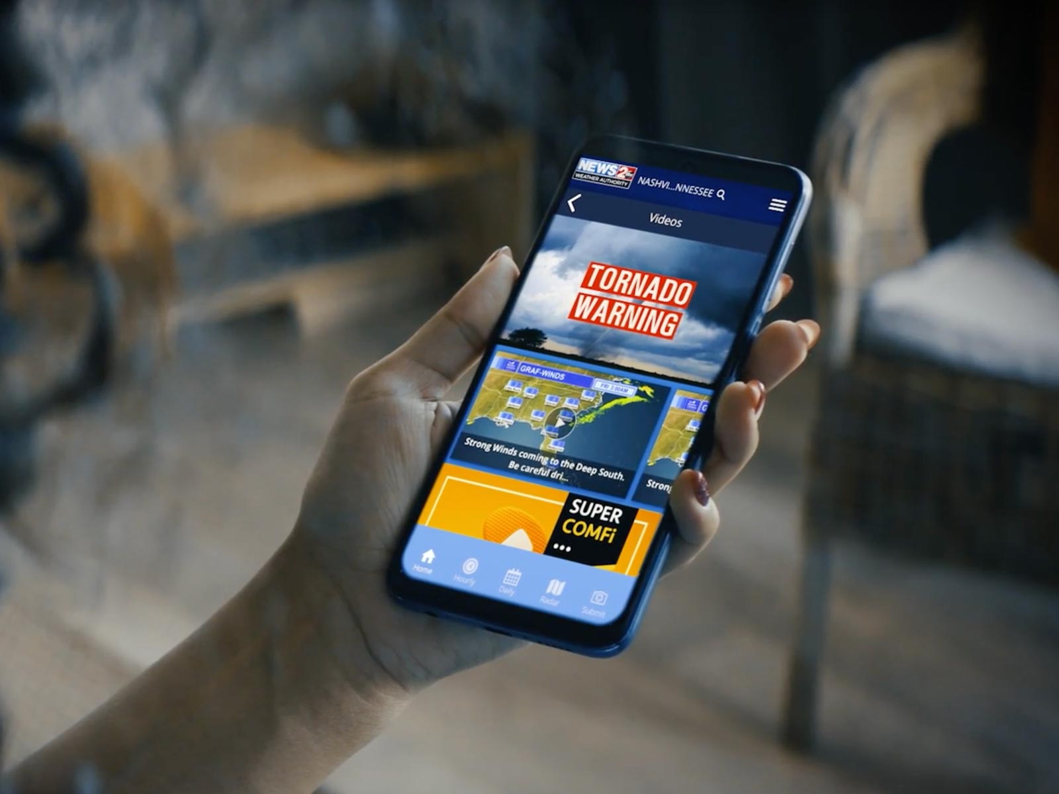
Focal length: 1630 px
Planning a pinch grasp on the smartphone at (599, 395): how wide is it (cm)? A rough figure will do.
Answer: 7cm
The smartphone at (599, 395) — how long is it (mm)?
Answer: 150mm
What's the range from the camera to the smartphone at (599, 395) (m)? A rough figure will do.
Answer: 0.46m
